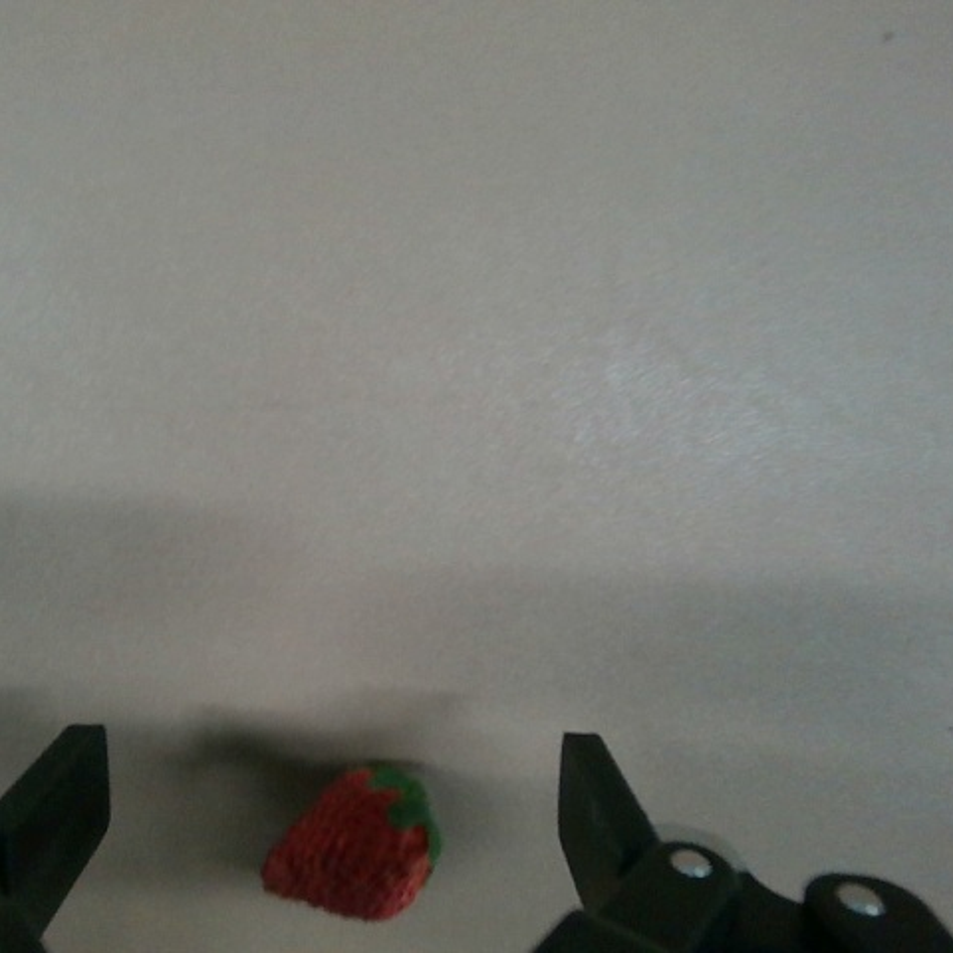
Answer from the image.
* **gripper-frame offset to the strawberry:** Right by 0.5 centimetres, down by 1.6 centimetres, back by 0.4 centimetres.
